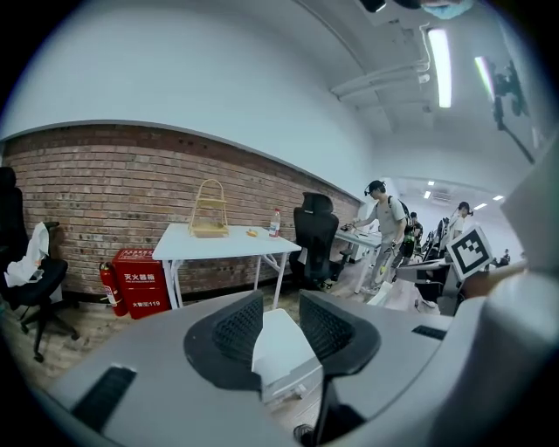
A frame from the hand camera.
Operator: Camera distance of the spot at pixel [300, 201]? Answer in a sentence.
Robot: In this image, the depth of the spot at pixel [300, 201] is roughly 158.8 centimeters.
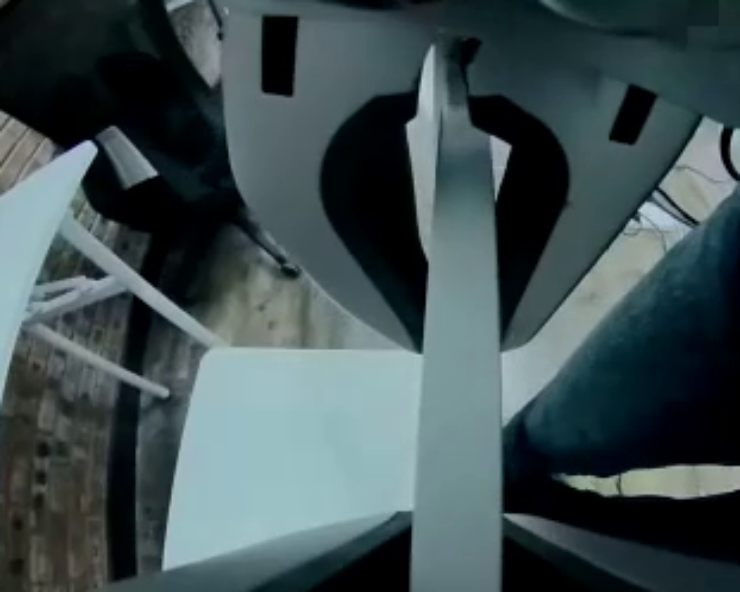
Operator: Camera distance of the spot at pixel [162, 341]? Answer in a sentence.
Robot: In this image, the depth of the spot at pixel [162, 341] is roughly 119.7 centimeters.
